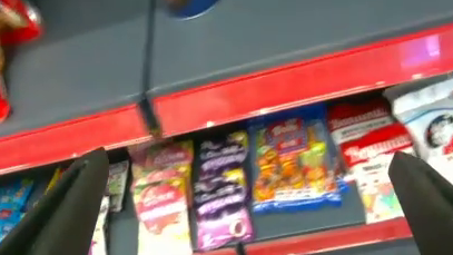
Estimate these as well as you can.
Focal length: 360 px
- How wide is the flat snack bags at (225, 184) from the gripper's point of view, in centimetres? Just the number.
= 11.4
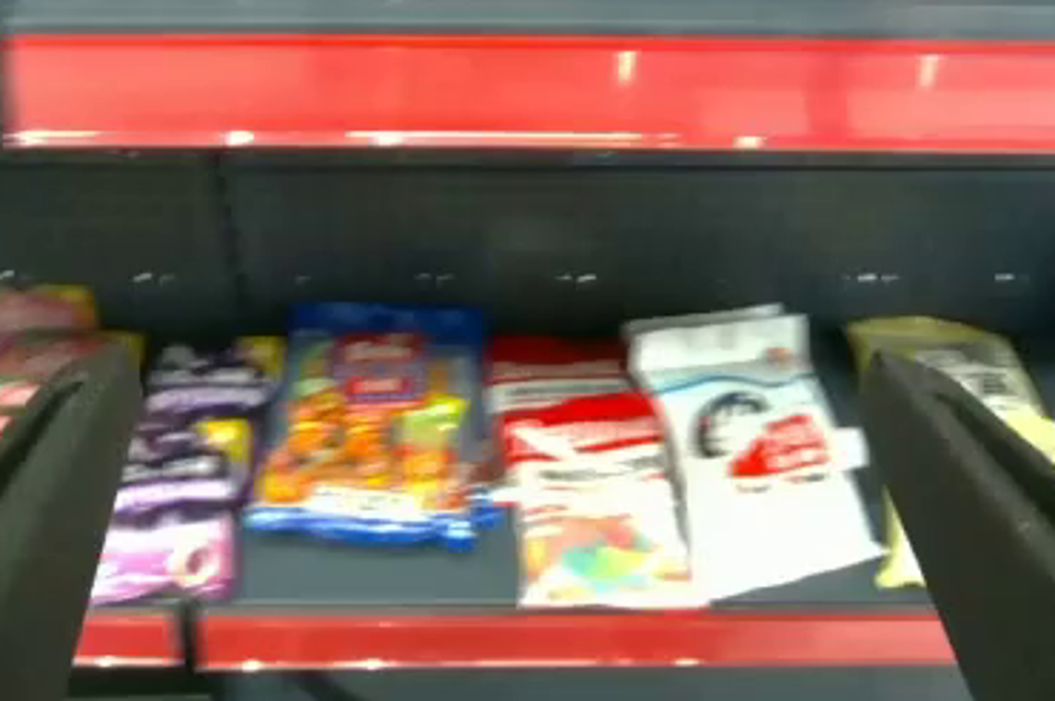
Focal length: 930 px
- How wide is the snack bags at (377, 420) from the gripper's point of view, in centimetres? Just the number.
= 15.8
